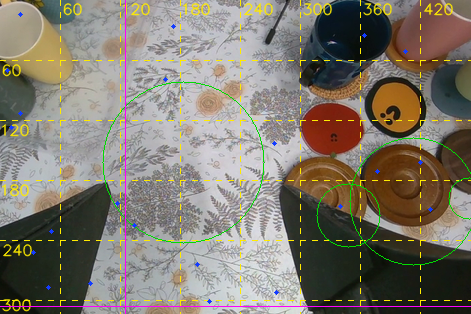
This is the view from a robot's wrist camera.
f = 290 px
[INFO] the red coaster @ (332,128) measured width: 3 inches
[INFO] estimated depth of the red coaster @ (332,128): 16 inches
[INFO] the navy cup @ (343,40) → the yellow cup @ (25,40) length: 18 inches
